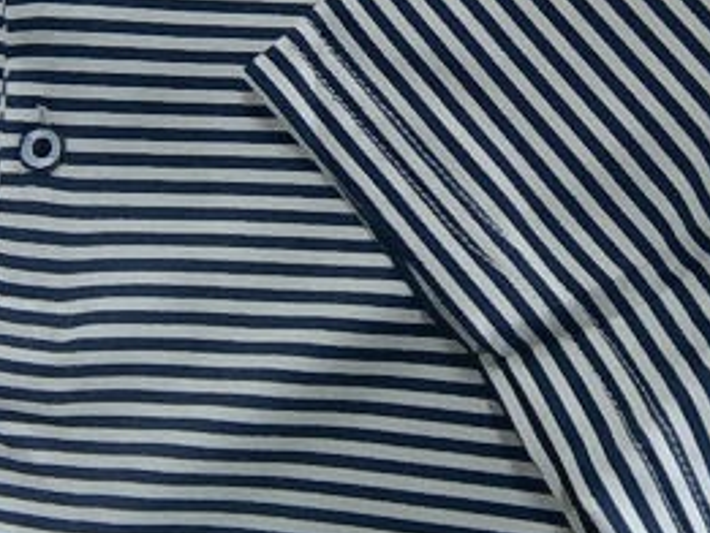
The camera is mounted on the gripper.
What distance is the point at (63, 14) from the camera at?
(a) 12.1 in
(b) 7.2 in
a
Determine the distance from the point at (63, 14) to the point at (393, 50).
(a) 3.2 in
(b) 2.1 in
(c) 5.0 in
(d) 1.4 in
a
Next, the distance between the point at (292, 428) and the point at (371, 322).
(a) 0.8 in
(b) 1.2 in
b
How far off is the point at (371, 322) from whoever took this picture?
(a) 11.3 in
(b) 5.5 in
a
